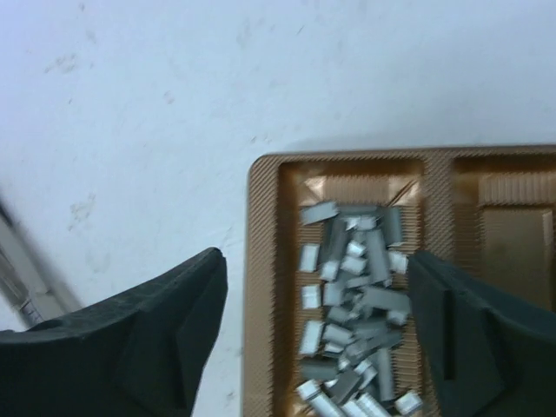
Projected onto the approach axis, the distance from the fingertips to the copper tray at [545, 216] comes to 0.076 metres.
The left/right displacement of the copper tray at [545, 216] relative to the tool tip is 0.153 metres to the right.
